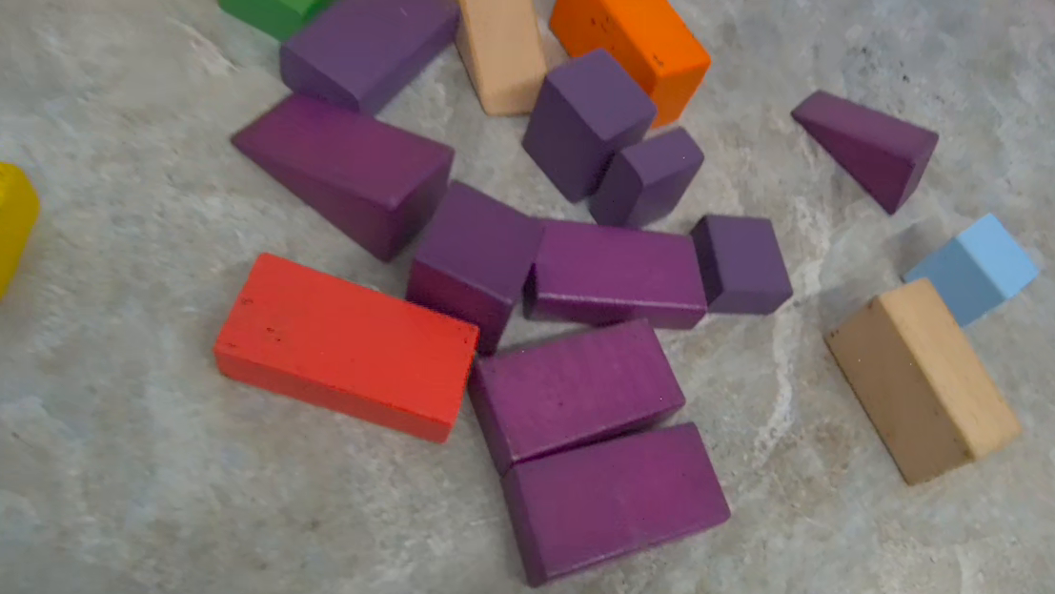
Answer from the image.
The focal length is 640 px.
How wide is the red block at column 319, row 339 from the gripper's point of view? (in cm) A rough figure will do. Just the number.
3

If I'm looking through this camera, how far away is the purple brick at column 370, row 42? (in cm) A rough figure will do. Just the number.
21

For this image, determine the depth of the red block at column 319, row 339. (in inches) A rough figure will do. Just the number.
6

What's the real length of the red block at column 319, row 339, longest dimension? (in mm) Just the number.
59

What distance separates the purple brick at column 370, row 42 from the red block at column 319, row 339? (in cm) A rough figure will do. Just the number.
10

